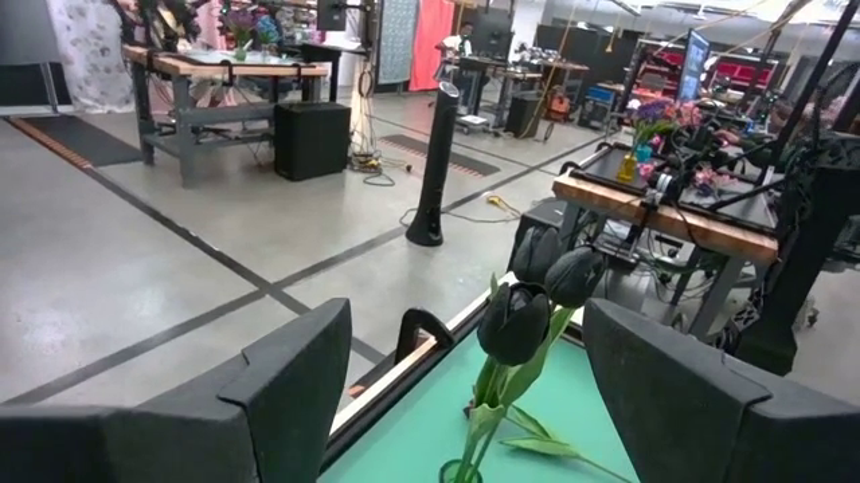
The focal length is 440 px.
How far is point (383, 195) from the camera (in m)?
3.60
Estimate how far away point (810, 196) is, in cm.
49.7
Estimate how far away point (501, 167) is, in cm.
478.0
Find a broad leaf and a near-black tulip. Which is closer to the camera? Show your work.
Broad leaf: pixel (535, 444), depth ≈ 54.3 cm
Near-black tulip: pixel (515, 322), depth ≈ 22.0 cm
Comparison: 22.0 < 54.3
Closer: near-black tulip
